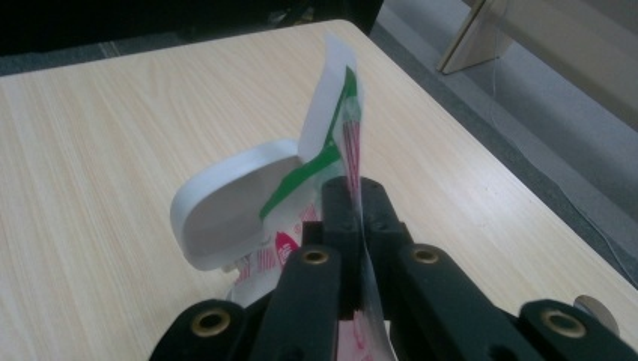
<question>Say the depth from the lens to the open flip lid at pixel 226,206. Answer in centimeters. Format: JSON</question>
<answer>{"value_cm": 14.4}</answer>
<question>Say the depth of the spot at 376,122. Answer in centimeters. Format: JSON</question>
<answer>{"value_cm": 43.6}</answer>
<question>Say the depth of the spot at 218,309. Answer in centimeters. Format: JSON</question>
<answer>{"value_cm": 5.8}</answer>
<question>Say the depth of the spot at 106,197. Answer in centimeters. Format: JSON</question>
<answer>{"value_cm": 29.8}</answer>
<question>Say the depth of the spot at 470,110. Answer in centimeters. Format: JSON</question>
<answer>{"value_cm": 157.9}</answer>
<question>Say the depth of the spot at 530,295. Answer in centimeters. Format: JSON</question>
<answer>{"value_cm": 33.8}</answer>
